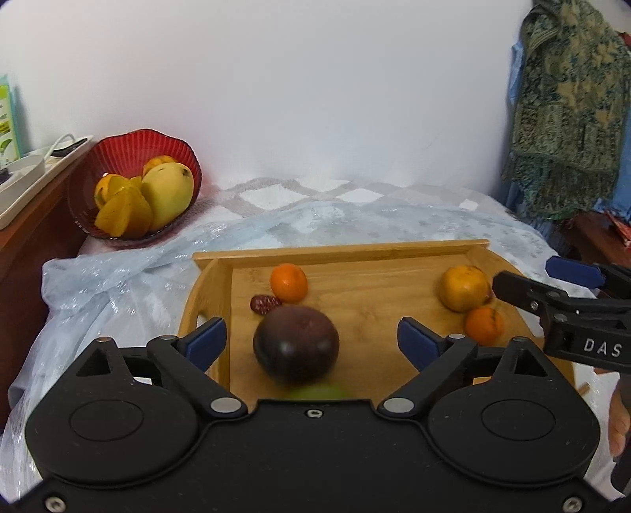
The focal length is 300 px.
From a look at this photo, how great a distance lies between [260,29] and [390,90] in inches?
10.78

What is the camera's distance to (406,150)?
592 millimetres

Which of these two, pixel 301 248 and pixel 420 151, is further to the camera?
pixel 420 151

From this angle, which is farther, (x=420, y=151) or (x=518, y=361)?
(x=420, y=151)

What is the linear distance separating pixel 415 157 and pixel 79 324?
0.670 metres

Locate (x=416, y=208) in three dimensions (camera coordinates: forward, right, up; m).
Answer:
(0.483, 0.176, 0.068)

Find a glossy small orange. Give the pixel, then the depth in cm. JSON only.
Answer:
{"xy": [288, 282], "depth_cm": 26.7}

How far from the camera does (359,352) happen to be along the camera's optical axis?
0.243m

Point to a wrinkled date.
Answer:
(264, 304)

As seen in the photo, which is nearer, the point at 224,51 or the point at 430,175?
the point at 224,51

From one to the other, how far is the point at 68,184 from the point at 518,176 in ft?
2.816

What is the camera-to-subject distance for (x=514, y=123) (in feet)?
1.770

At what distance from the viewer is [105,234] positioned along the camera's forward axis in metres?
0.322

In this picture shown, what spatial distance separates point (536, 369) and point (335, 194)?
1.589 ft

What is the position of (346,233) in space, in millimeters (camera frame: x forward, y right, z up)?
(406, 44, 21)

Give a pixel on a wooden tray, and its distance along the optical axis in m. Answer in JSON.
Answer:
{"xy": [394, 248], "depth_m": 0.337}

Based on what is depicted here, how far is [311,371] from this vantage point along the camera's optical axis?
19.6 cm

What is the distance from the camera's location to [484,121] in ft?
1.869

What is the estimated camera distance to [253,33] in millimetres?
398

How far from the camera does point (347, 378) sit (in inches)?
8.79
